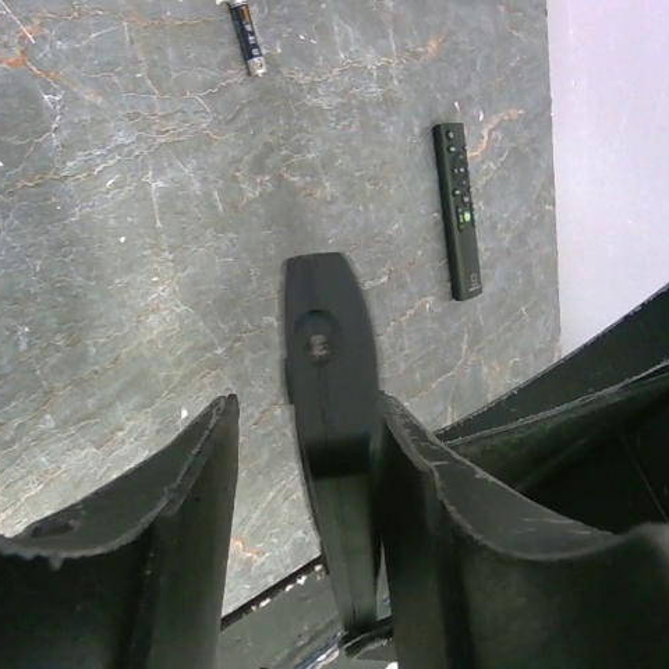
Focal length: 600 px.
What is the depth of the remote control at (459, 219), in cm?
51.8
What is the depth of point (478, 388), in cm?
57.6
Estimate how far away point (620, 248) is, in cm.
72.9
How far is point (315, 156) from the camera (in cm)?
39.7
